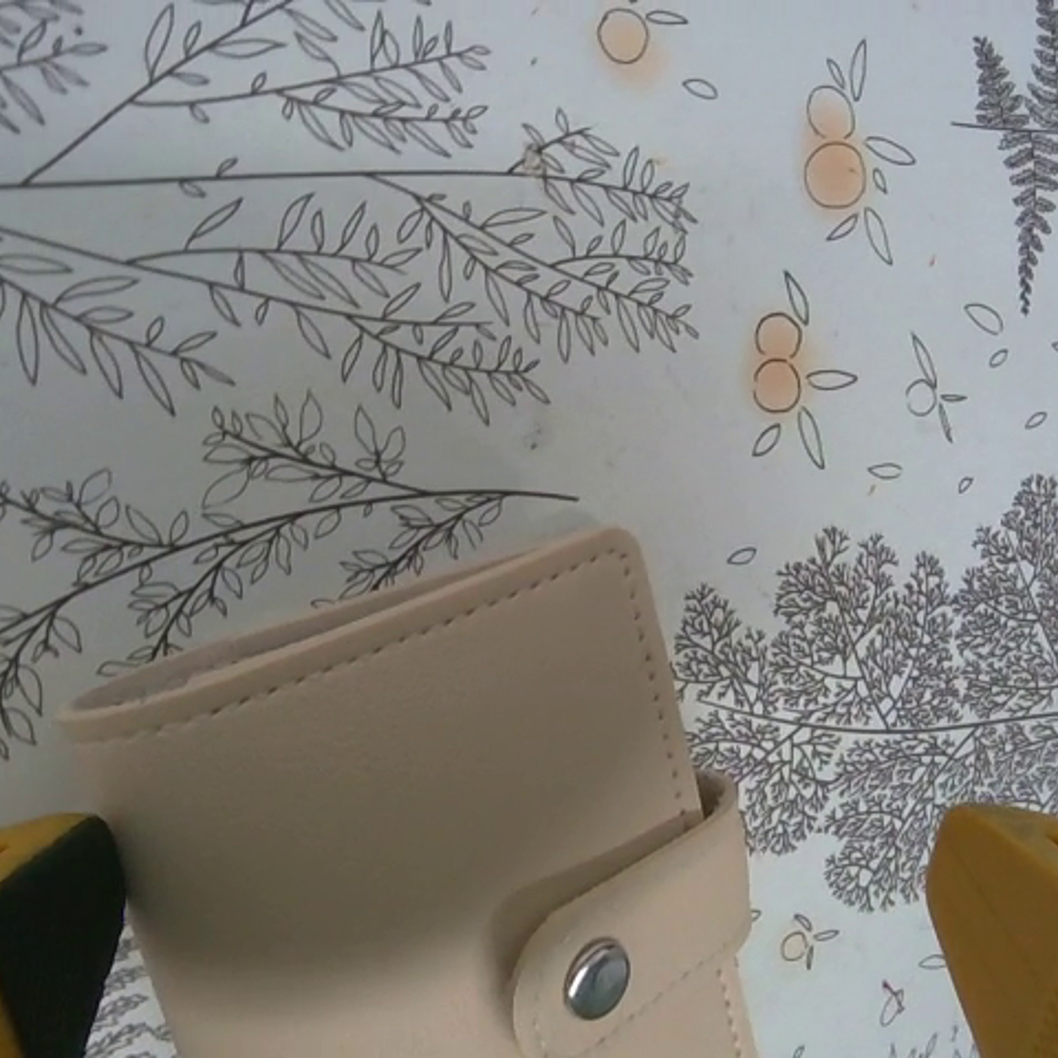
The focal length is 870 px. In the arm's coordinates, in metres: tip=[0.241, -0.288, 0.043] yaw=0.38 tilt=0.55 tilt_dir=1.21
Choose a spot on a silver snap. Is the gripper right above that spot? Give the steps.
Silver snap: at (598, 979)
Spot straight below the gripper: (495, 825)
Error right in the picture ≈ 0.013 m
Error up in the picture ≈ -0.021 m
Picture right, in the arm's axes = (cos(yaw), sin(yaw)) = (cos(0.38), sin(0.38)) = (0.929, 0.371)
Picture up, in the arm's axes = (-sin(yaw), cos(yaw)) = (-0.371, 0.929)
Move = error right × picture right + error up × picture up = 0.013 × (0.929, 0.371) + (-0.021) × (-0.371, 0.929) = (0.020, -0.015) m
Target = tip + move = (0.241, -0.288) + (0.020, -0.015) = (0.261, -0.303) m
Length of the move = √(0.020² + (-0.015)²) = 0.025 m
Lined up (within 0.02 m)? 0.025 ≥ 0.02, so no
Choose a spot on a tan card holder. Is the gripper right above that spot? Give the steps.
Tan card holder: at (417, 827)
Spot straight below the gripper: (495, 825)
Error right in the picture ≈ -0.009 m
Error up in the picture ≈ 0.001 m
Picture right, in the arm's axes = (cos(yaw), sin(yaw)) = (cos(0.38), sin(0.38)) = (0.929, 0.371)
Picture up, in the arm's axes = (-sin(yaw), cos(yaw)) = (-0.371, 0.929)
Move = error right × picture right + error up × picture up = -0.009 × (0.929, 0.371) + 0.001 × (-0.371, 0.929) = (-0.009, -0.002) m
Target = tip + move = (0.241, -0.288) + (-0.009, -0.002) = (0.232, -0.290) m
Length of the move = √((-0.009)² + (-0.002)²) = 0.009 m
Lined up (within 0.02 m)? 0.009 < 0.02, so yes
